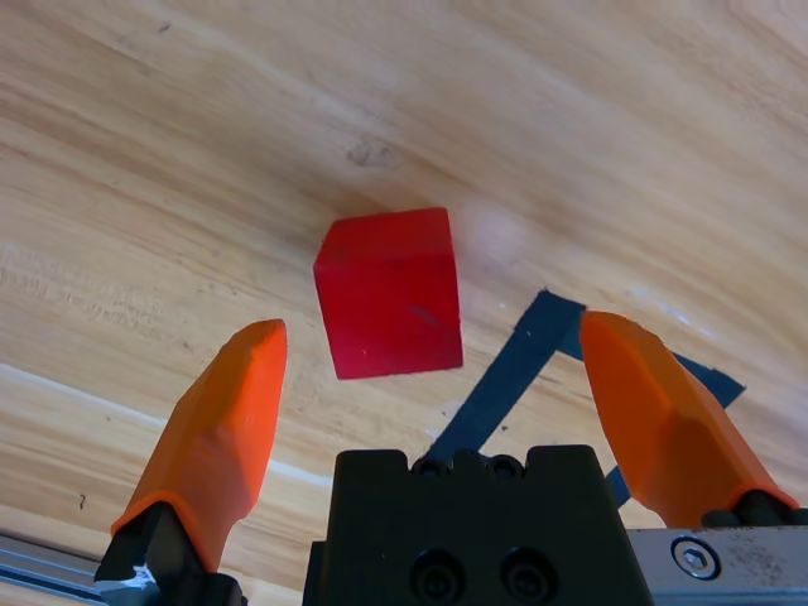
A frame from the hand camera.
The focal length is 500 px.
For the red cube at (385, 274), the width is 4 cm.
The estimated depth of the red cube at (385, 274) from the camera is 14 cm.
